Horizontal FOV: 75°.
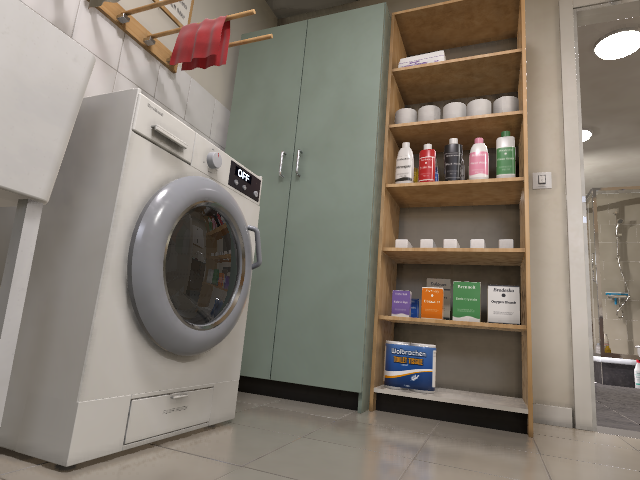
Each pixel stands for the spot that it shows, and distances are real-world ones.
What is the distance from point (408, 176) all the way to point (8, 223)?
1.558 m

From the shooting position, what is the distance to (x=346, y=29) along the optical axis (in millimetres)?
2121

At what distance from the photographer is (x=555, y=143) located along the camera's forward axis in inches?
81.12

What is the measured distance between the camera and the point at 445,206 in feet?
7.133

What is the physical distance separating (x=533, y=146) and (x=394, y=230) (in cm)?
81.0

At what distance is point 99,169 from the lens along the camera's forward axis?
98.7 centimetres

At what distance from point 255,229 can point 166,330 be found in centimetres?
45.4

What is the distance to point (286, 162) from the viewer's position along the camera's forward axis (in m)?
2.076

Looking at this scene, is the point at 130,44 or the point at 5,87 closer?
the point at 5,87

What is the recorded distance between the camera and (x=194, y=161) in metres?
1.183

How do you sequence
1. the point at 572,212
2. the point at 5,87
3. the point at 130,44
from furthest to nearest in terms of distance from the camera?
the point at 572,212, the point at 130,44, the point at 5,87

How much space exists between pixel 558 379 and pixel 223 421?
1.454 metres

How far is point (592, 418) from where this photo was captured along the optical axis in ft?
5.772

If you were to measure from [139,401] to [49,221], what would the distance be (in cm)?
48.6

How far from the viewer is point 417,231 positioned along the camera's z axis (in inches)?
86.61

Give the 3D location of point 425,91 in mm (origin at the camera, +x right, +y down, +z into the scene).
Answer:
(567, -798, 2239)

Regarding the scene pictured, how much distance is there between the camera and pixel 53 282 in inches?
37.75

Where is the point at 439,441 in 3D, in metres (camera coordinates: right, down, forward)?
(0.386, 0.651, 1.346)

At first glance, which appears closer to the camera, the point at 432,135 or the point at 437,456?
the point at 437,456

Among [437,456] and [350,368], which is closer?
[437,456]

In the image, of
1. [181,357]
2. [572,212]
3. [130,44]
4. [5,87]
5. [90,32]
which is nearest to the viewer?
[5,87]

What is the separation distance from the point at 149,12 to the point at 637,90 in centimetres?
366.7

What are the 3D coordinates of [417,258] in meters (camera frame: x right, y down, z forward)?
(0.471, 0.089, 2.015)
